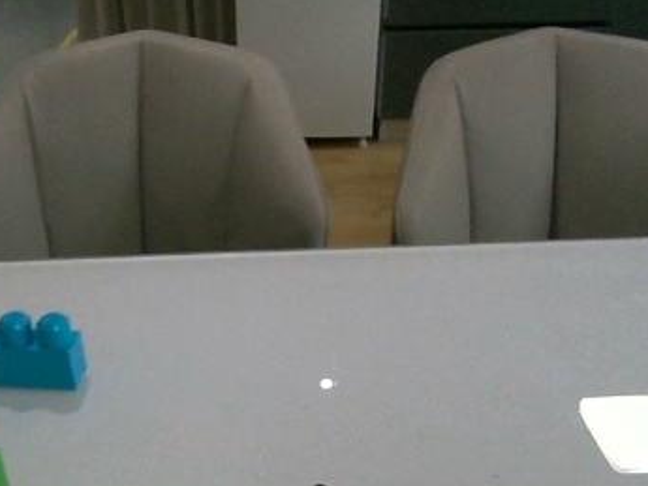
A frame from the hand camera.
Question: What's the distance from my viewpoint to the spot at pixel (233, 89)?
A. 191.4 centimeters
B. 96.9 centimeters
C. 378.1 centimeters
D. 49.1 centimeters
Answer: B

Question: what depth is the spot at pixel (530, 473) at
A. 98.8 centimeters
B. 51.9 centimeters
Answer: B

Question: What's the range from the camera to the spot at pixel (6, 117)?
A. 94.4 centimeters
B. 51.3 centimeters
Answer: A

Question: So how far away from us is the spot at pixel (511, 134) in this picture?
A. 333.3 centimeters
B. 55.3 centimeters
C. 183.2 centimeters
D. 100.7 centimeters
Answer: D

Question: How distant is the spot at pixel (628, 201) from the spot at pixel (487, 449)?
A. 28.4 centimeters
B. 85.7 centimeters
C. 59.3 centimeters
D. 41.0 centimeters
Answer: C

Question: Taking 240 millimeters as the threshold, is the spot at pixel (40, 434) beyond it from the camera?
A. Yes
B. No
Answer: A

